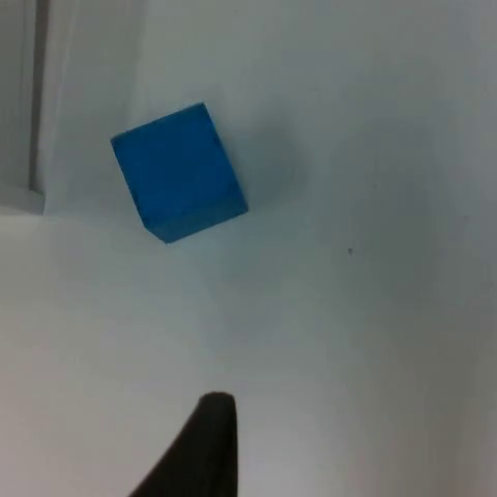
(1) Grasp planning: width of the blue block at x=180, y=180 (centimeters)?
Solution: 5
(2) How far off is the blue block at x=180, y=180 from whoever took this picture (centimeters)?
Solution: 30
